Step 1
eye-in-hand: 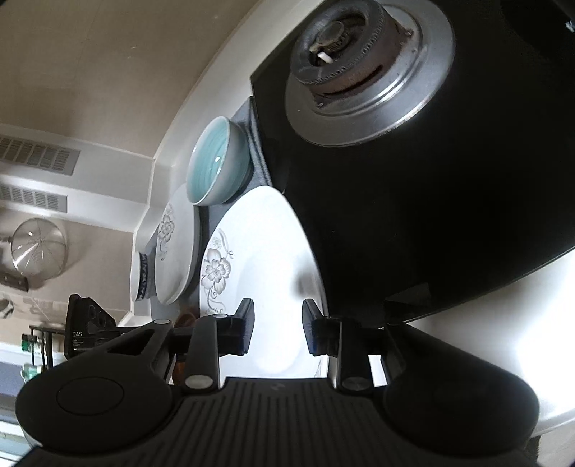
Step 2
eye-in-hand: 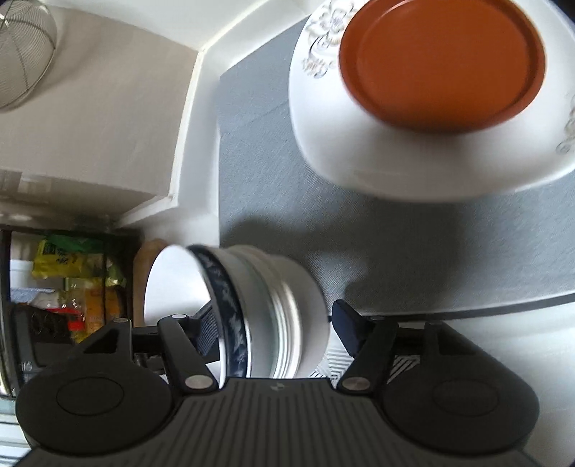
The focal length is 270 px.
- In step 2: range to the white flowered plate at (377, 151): 161 mm
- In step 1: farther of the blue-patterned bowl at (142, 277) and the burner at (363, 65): the blue-patterned bowl
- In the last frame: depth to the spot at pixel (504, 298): 110 mm
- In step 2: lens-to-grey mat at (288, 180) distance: 230 mm
